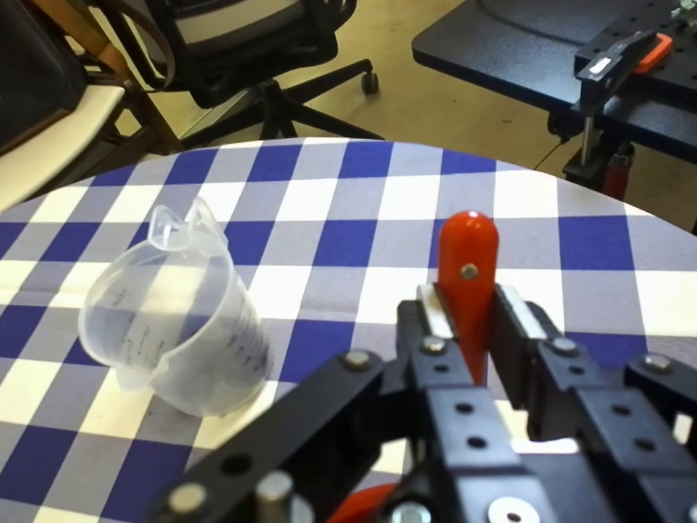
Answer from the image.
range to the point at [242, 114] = 1613 mm
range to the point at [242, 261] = 397 mm
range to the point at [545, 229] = 344 mm
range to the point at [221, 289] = 327 mm
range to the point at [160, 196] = 470 mm
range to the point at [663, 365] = 118 mm
